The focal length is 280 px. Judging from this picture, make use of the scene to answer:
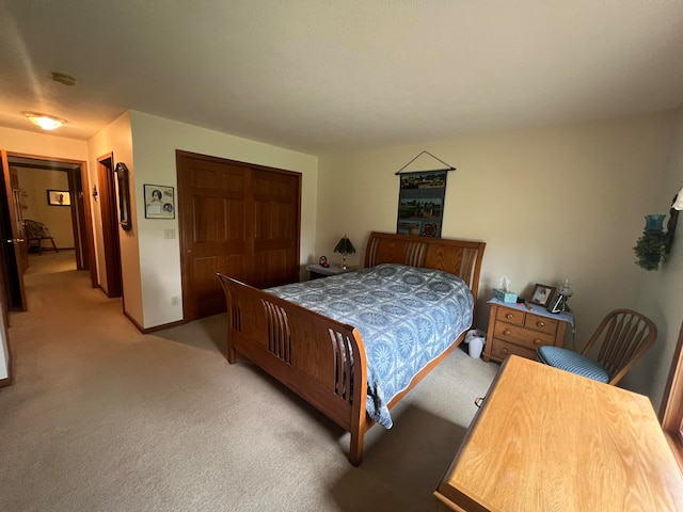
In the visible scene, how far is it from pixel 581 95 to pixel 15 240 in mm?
6207

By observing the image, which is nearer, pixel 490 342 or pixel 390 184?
pixel 490 342

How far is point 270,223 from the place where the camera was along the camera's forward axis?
432 centimetres

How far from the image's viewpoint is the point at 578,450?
0.85m

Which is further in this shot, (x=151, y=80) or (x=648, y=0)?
(x=151, y=80)

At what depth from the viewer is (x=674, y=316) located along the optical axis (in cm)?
162

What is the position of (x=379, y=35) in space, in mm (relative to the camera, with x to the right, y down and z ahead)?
(200, -1165, 1476)

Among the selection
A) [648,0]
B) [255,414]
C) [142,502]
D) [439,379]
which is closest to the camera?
[648,0]

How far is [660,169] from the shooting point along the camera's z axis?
228cm

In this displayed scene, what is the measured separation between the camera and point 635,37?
1.39m

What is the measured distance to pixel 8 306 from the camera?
3594mm

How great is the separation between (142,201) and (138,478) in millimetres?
2497

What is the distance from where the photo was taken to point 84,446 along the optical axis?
1688 mm

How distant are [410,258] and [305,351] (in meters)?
2.15

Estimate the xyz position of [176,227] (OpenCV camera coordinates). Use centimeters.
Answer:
(-192, -33, 325)

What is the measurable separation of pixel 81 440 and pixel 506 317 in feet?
11.2

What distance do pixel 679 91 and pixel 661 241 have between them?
1.03 meters

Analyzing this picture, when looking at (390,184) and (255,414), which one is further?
(390,184)

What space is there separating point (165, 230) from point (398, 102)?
279 cm

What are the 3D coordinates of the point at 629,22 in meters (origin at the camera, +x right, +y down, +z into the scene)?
(1.32, -1.07, 1.28)

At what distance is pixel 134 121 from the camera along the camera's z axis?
9.22 feet

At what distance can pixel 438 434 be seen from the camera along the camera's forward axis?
1.91 metres

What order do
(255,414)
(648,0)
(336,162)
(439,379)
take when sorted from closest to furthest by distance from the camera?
(648,0) < (255,414) < (439,379) < (336,162)
